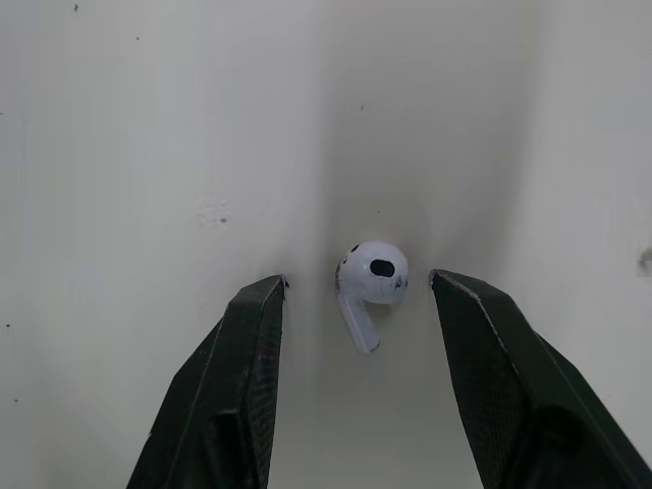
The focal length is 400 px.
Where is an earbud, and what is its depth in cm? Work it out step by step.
Pixel: (372, 272)
Edge pixels: (348, 326), (388, 244)
Size in pixels = √((388 − 348)² + (326 − 244)²) = 91 px
True size ≈ 2.4 cm
Distance from the camera = focal length × true size / size in pixels = 400 × 2.4 / 91 = 10.5 cm
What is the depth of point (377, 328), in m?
0.105
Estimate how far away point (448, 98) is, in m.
0.093
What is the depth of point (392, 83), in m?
0.092
